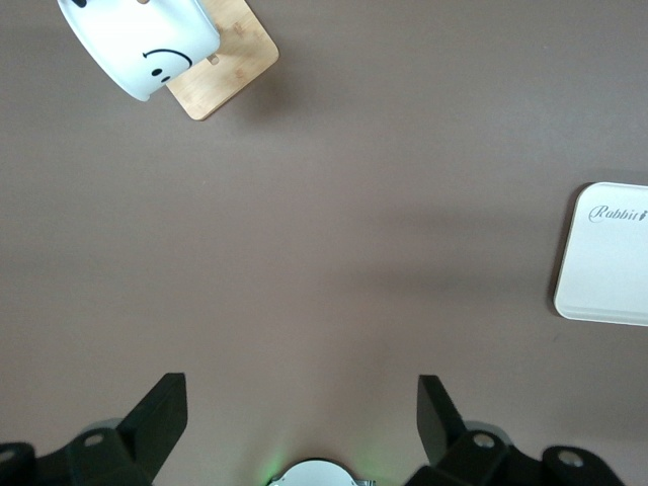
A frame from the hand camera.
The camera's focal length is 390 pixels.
[request] distance from camera to the spot at (124, 459), in inches? Tell me briefly.
[reply] 3.7 in, roughly.
[request] Estimate the camera's range to the spot at (267, 470). Answer in inches. Tell me briefly.
[reply] It's 28.1 in away.
[request] Depth reading at the spot at (544, 188), in inches? Tell me briefly.
[reply] About 23.5 in.
[request] How much farther away does the spot at (55, 408) sit than the spot at (439, 99), in inches? Tell me briefly.
[reply] Around 4.8 in, I think.
[request] camera to the spot at (440, 99) distance pls
Answer in inches. Tell me briefly.
[reply] It's 22.5 in away.
[request] Say how far the spot at (440, 99) is from the spot at (124, 459). Answer in inches. Tell me briefly.
[reply] Around 23.1 in, point to point.
[request] Checking: how far is the spot at (59, 54) from my camera right now, in inches? Tell me briefly.
[reply] I'd estimate 22.3 in.
[request] need distance the spot at (544, 188) to the spot at (55, 408)
Answer in inches. Tell me briefly.
[reply] Estimated: 35.6 in.
